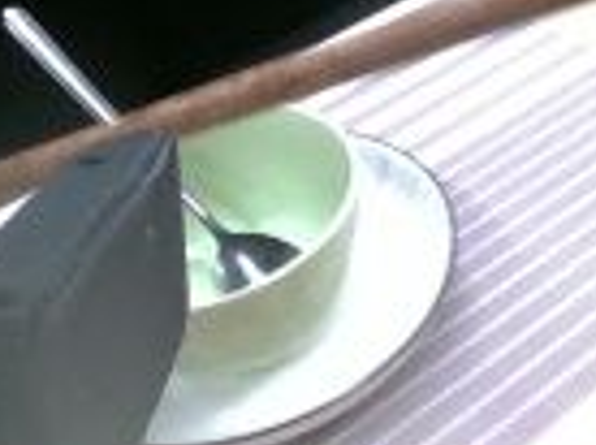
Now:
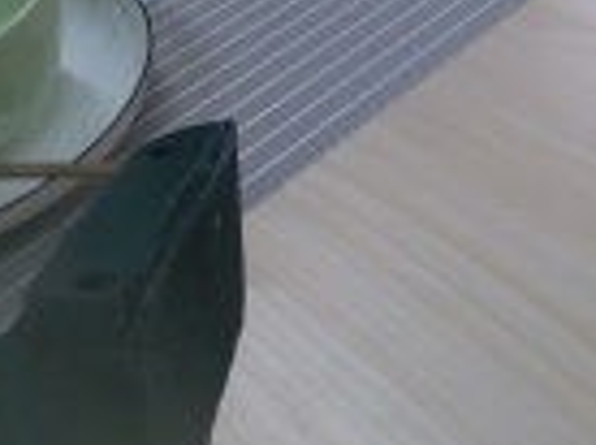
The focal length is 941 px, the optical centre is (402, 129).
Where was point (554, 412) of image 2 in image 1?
out of view
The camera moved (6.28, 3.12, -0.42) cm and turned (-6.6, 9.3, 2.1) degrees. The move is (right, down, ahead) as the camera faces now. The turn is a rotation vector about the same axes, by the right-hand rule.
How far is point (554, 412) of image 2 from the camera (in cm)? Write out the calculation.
Same point in image 1: out of view, so can't triangulate
Estimated depth ≈ 28.2 cm
